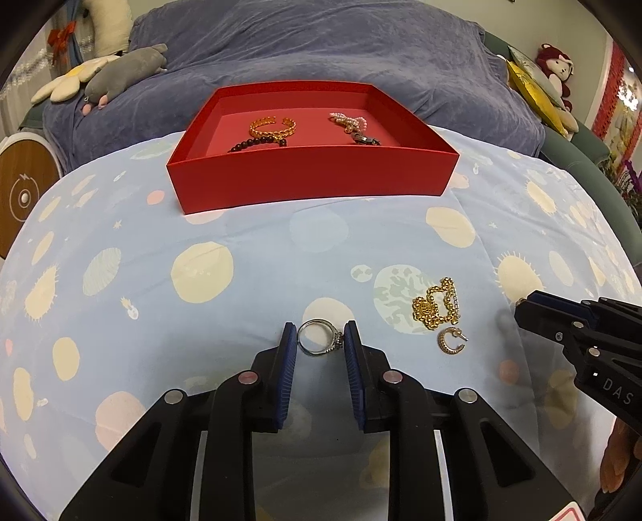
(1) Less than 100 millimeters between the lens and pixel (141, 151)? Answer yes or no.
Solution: No.
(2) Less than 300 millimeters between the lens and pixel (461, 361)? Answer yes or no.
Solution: Yes.
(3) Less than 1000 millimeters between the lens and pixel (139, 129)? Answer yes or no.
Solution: Yes.
